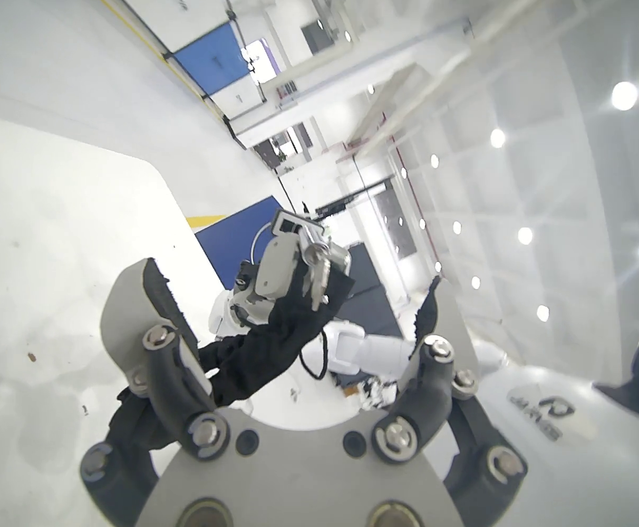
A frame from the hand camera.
Operator: distance from camera to the spot at pixel (220, 48) (metres)?
Robot: The depth of the spot at pixel (220, 48) is 3.52 m.
Operator: In this picture, how far from the camera is the spot at pixel (157, 138) (metres)?
Robot: Measured from the camera, the spot at pixel (157, 138) is 2.14 m away.
Operator: Where along the depth axis is the silver lock located at (315, 254), counting from the camera (metres)?
Robot: The silver lock located at (315, 254) appears at a camera distance of 0.18 m.
